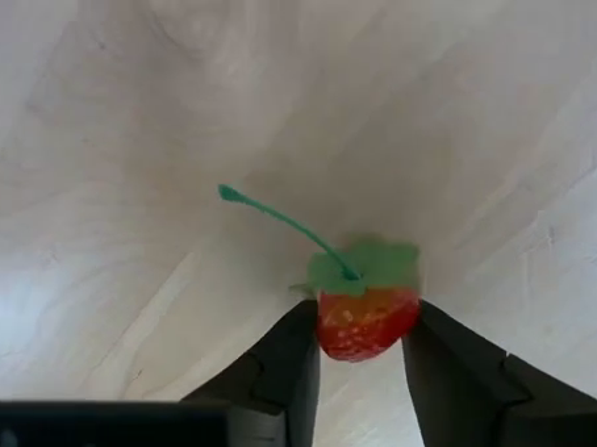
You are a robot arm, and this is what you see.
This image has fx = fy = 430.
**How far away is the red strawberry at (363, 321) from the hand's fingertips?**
0.010 m.

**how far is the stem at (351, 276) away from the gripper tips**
0.010 m.

